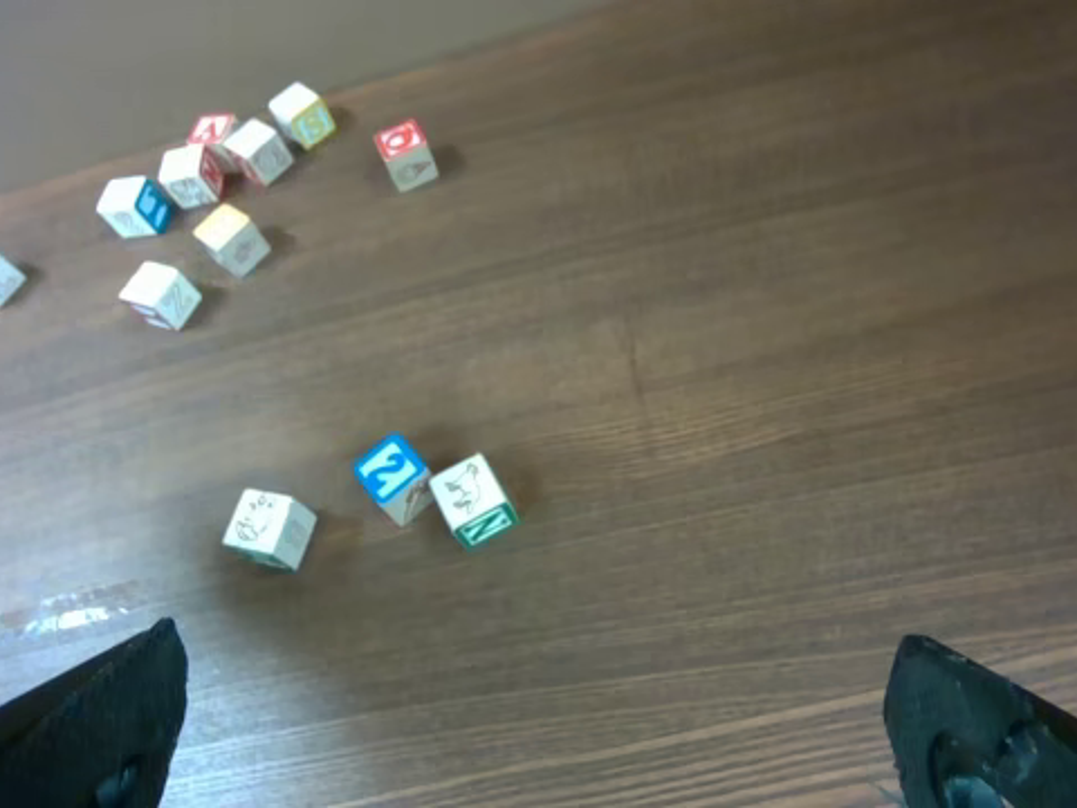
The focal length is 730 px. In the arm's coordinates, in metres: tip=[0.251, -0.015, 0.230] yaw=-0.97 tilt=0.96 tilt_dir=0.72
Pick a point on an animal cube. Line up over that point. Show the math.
Animal cube: at (476, 506)
Spot straight below the gripper: (631, 773)
Offset right in the picture ~ -0.065 m
Offset up in the picture ~ 0.111 m
Picture right, in the arm's axes = (cos(yaw), sin(yaw)) = (cos(-0.97), sin(-0.97)) = (0.565, -0.825)
Picture up, in the arm's axes = (-sin(yaw), cos(yaw)) = (0.825, 0.565)
Move = offset right * picture right + offset up * picture up = -0.065 * (0.565, -0.825) + 0.111 * (0.825, 0.565) = (0.055, 0.116) m
New position = tip + move = (0.251, -0.015) + (0.055, 0.116) = (0.306, 0.101) m
Length of the move = sqrt(0.055**2 + 0.116**2) = 0.128 m
Lined up before moving (within 0.02 m)? 0.128 >= 0.02, so no
